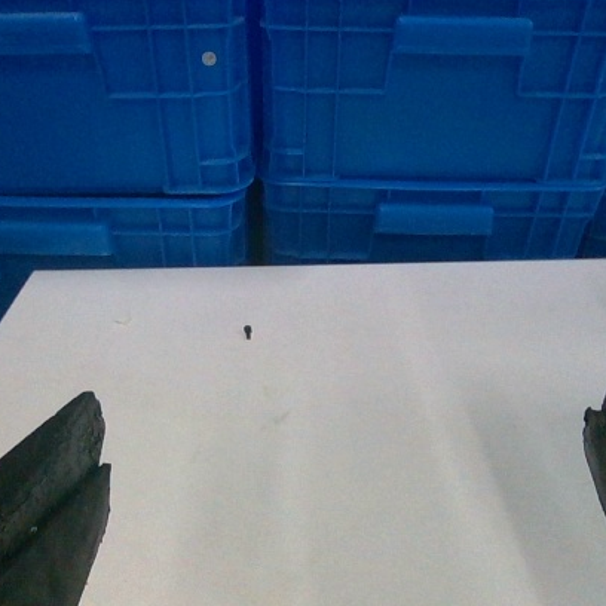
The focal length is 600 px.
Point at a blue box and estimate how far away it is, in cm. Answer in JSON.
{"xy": [318, 220], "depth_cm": 54.3}
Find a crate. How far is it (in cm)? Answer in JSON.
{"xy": [54, 75], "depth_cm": 43.5}
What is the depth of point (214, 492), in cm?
31.1
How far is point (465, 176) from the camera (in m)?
0.52
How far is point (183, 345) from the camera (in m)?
0.42
